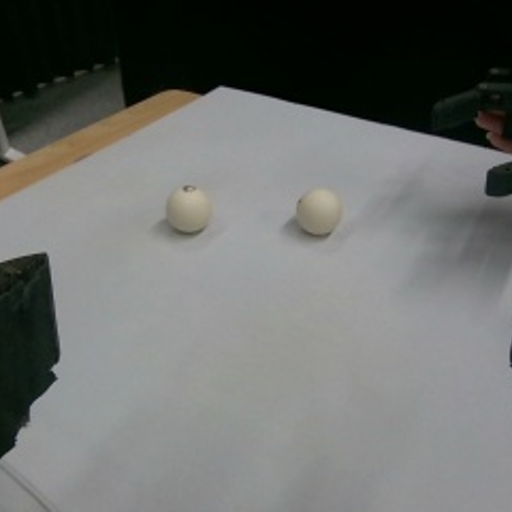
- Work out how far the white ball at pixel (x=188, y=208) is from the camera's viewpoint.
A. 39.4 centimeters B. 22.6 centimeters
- A. 39.4 centimeters
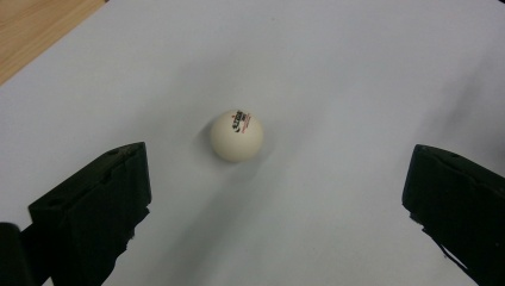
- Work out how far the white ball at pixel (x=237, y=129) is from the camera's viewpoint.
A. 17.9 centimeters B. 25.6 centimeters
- A. 17.9 centimeters
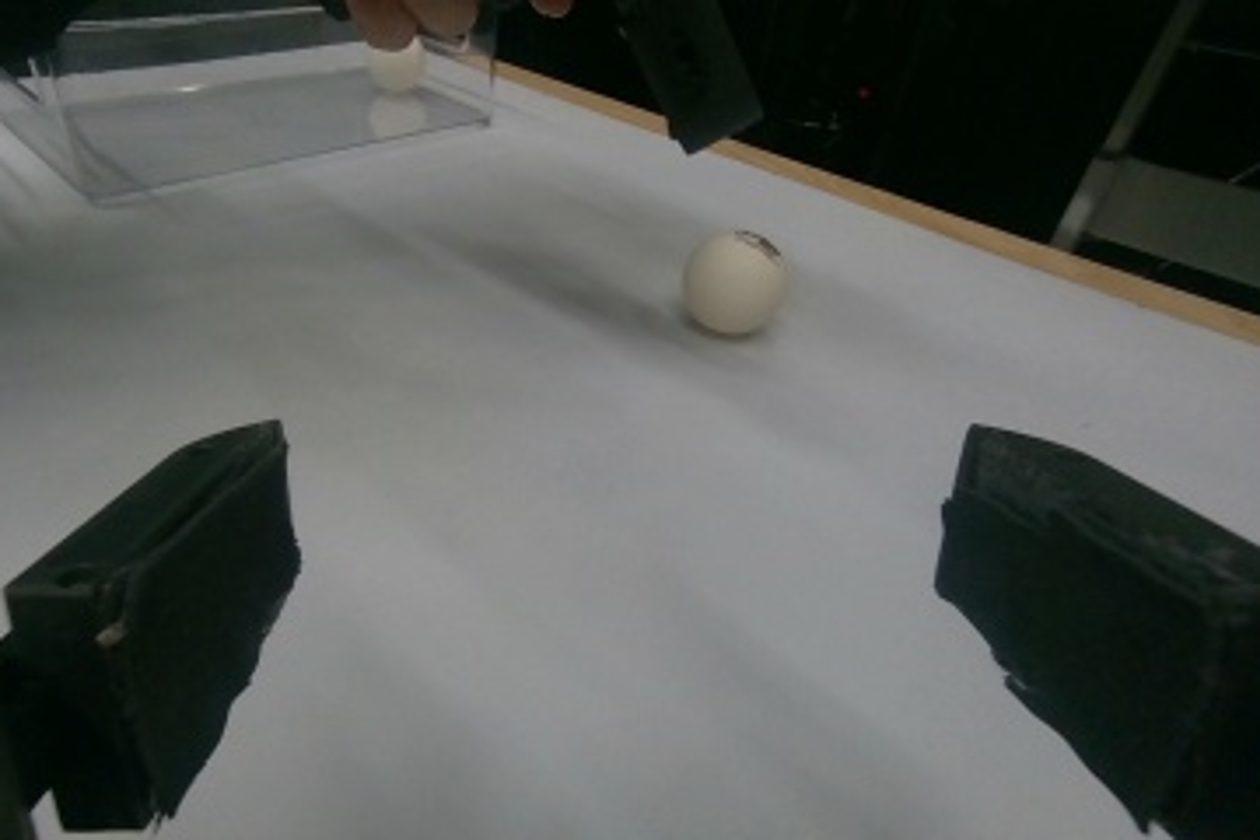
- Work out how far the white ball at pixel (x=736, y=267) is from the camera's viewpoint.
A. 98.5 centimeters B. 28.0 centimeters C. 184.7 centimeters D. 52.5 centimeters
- B. 28.0 centimeters
